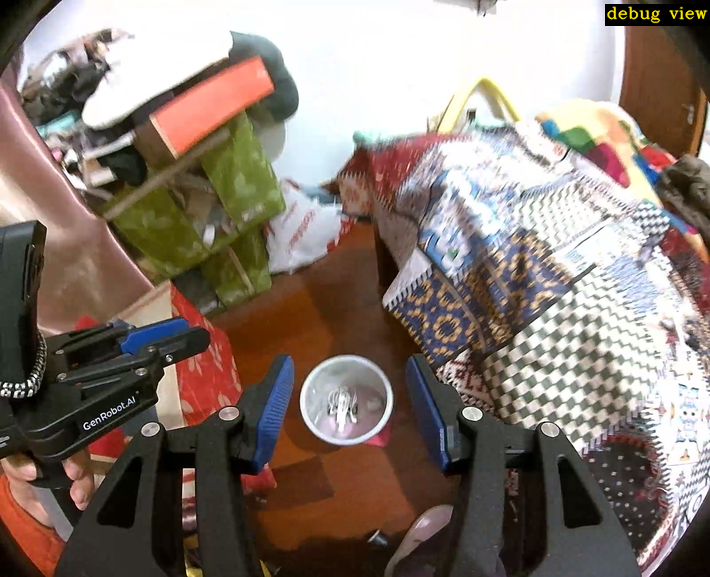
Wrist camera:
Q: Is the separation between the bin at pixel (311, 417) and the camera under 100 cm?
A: Yes
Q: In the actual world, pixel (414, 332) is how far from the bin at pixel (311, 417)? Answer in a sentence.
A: The distance separating pixel (414, 332) and the bin at pixel (311, 417) is roughly 30.1 cm.
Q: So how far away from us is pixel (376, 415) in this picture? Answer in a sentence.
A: Pixel (376, 415) lies at roughly 62.9 cm from the camera.
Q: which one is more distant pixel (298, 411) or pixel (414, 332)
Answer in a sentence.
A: Of pixel (298, 411) and pixel (414, 332), the one farther from the camera is pixel (298, 411).
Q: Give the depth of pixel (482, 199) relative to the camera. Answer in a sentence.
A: Pixel (482, 199) has a depth from the camera of 33.6 cm.
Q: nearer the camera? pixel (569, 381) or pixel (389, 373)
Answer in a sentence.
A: Comparing pixel (569, 381) with pixel (389, 373), the nearer to the camera is pixel (569, 381).
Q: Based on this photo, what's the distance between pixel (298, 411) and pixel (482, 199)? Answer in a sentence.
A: Pixel (482, 199) lies at a distance from pixel (298, 411) of about 67.2 cm.
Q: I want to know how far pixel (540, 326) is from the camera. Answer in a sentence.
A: The z-distance from the camera to pixel (540, 326) is 27.3 cm.
